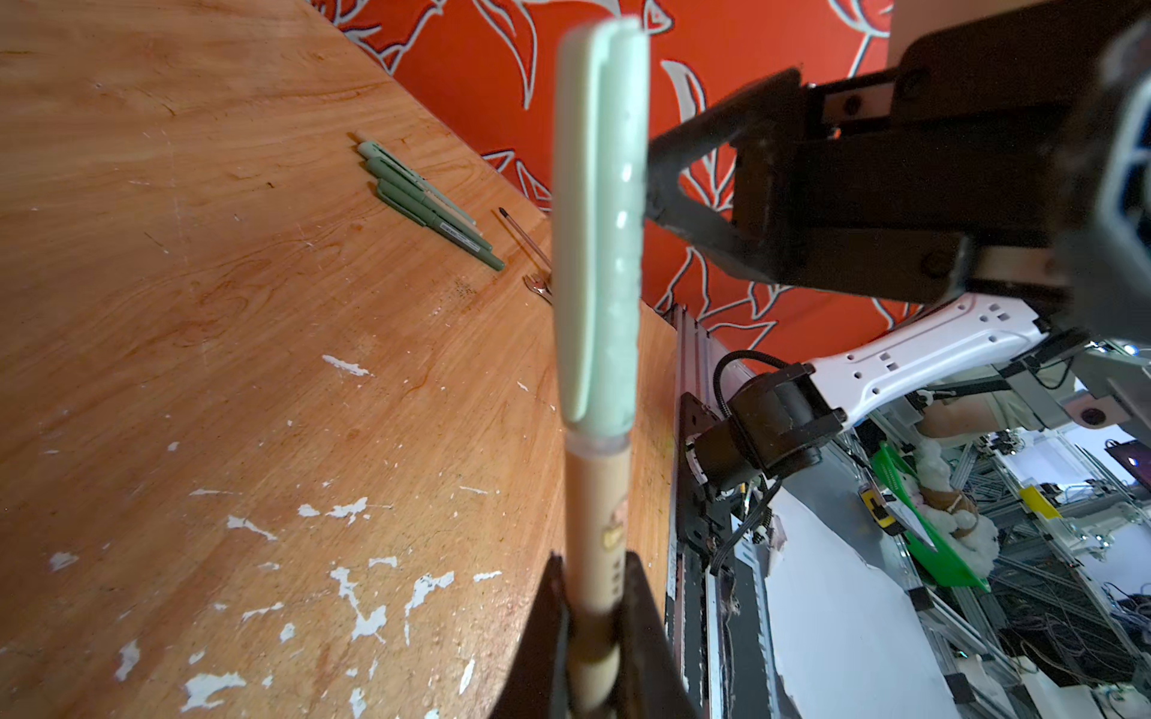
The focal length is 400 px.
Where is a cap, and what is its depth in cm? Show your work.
Position in the image: (597, 236)
Endpoints: (553, 223), (643, 227)
Apparent span = sqrt((643 - 553)^2 + (227 - 223)^2) = 90 px
Actual span: about 1.3 cm
Depth = focal length * actual span / apparent span = 400 * 1.3 / 90 = 5.8 cm
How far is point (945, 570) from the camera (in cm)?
106.1
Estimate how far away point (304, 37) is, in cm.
46.0
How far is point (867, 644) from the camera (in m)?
0.476
